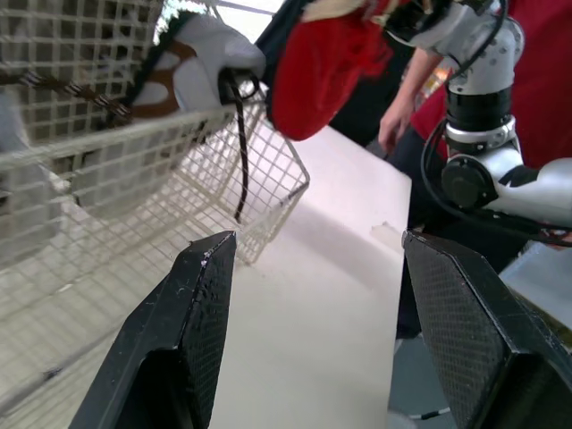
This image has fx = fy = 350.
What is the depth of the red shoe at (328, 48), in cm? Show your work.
True span ~ 5.1 cm
Edge pixels: (302, 21), (358, 80)
Span in the image = sqrt((358 - 302)**2 + (80 - 21)**2) = 81 px
Depth = focal length * true span / span in the image = 350 * 5.1 / 81 = 22.0 cm
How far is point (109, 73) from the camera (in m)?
0.222
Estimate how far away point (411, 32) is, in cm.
28.2
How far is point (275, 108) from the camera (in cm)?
21.7
